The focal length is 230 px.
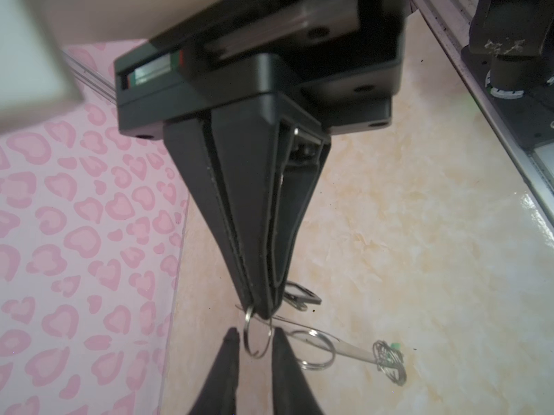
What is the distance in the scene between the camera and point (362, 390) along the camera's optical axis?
0.334 metres

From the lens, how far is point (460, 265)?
329 mm

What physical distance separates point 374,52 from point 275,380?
0.303ft

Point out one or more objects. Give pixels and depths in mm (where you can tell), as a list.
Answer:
- keyring (329, 358)
- black oblong tag (302, 295)
- green tag (395, 346): 333 mm

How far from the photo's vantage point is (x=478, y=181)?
0.353 meters

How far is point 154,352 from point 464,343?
0.626 meters

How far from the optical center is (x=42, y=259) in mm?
427

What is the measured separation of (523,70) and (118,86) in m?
0.438

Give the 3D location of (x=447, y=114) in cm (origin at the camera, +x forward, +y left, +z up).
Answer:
(40.7, -27.2, 14.0)

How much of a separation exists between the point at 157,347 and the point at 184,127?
0.676 metres

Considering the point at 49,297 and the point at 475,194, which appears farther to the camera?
the point at 49,297

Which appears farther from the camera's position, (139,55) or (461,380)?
(461,380)

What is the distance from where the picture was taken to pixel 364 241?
40.4cm

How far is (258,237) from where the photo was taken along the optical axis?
3.11 inches

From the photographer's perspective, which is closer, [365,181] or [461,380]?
[461,380]

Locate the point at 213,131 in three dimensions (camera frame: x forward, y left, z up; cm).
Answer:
(6.8, 1.9, 2.1)

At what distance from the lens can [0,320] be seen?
0.359 meters

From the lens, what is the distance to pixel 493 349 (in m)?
0.288
